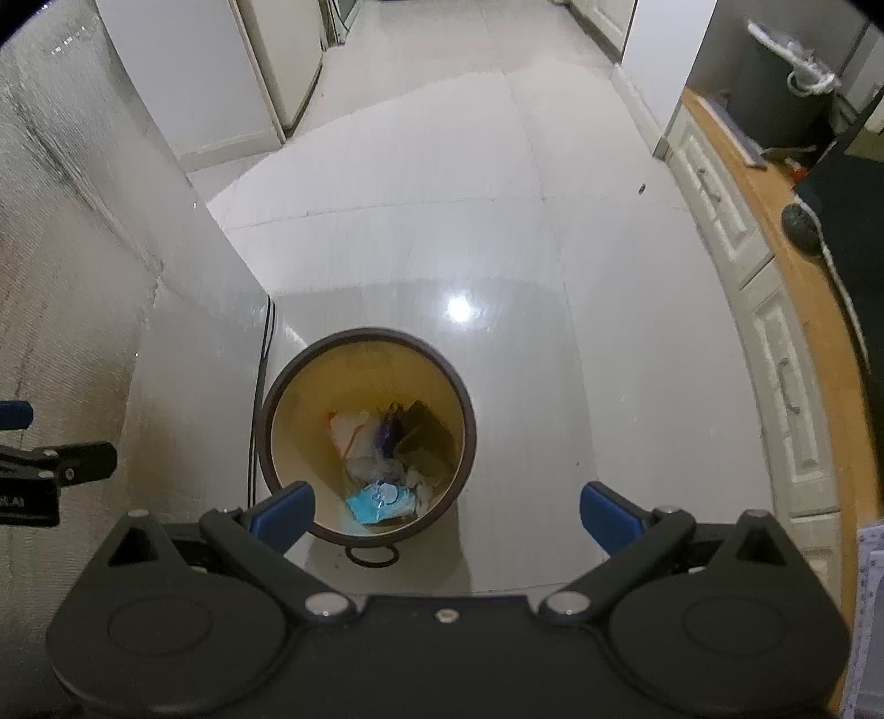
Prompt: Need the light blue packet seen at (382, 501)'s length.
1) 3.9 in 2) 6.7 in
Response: 1

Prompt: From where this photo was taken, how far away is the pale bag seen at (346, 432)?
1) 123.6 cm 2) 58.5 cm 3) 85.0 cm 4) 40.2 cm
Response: 2

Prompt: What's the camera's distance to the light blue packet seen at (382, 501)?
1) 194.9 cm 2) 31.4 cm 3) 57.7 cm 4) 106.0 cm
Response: 3

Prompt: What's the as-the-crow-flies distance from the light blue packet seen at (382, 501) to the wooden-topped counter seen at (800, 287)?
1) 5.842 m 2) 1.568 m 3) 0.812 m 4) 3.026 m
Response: 3

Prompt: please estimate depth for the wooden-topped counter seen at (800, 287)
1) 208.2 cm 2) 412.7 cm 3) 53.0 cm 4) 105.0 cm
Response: 3

